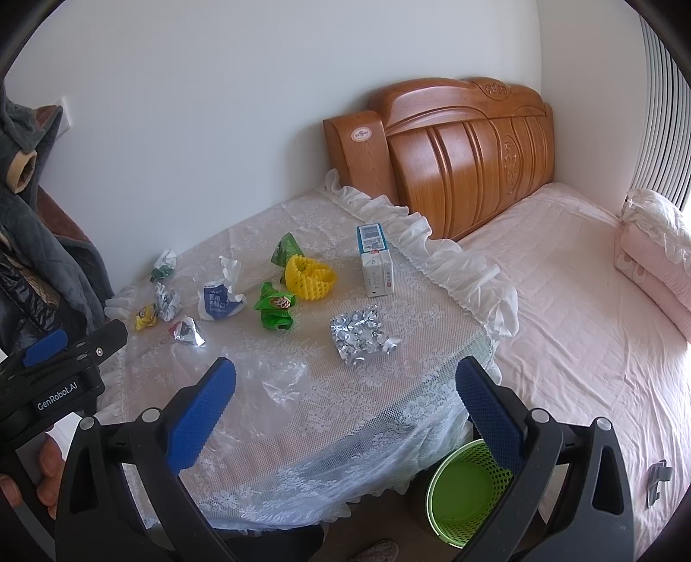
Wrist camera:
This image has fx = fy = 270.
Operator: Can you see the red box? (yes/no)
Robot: no
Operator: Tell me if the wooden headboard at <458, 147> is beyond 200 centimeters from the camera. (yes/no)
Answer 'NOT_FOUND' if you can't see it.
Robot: no
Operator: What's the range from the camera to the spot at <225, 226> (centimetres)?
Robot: 65.2 centimeters
